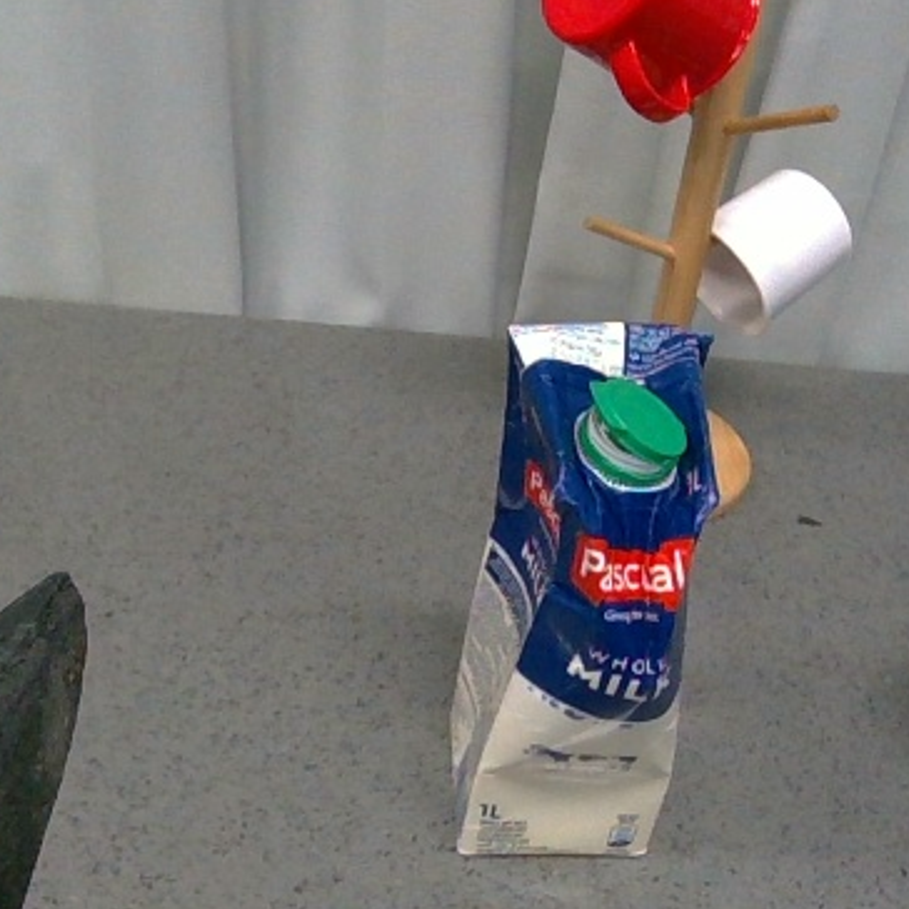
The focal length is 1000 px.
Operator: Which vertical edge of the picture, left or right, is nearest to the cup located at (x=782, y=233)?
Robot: right
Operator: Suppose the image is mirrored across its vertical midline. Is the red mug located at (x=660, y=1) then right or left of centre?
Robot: left
